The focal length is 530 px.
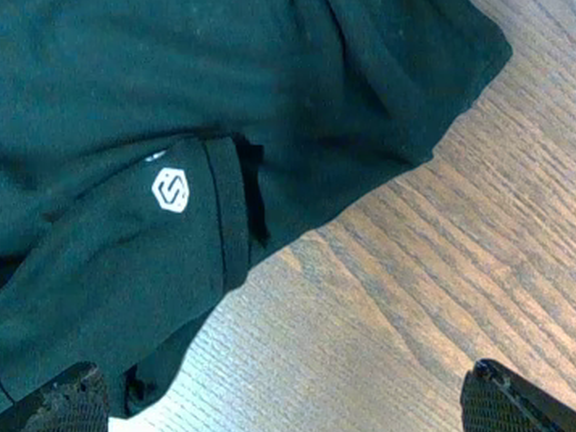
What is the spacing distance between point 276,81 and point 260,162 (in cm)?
4.2

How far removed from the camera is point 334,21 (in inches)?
10.25

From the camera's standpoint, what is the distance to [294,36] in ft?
0.857

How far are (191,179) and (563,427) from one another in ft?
0.597

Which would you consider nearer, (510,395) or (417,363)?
(510,395)

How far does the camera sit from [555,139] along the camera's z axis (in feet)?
0.939

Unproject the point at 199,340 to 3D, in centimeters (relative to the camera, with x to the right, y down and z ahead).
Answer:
(-4.4, 6.2, 26.3)

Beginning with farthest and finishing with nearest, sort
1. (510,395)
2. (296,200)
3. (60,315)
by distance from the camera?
1. (296,200)
2. (60,315)
3. (510,395)

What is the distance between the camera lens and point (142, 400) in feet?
0.820

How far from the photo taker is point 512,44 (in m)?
0.283

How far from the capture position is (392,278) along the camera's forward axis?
0.275 metres

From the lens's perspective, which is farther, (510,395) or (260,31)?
(260,31)

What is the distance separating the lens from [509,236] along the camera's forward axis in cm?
28.3

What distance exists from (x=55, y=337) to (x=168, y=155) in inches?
3.74

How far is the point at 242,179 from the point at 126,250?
0.063 meters

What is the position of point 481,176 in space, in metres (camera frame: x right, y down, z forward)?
(0.104, -0.021, 0.281)

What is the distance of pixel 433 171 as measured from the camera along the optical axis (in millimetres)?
277

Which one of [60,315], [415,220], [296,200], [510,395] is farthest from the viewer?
[415,220]

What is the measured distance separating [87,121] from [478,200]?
8.05 inches

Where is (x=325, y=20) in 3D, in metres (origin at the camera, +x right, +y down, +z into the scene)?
(0.019, -0.098, 0.259)

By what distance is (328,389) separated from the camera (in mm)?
271

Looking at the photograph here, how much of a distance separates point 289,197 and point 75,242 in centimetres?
9.9

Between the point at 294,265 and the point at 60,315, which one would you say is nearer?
the point at 60,315
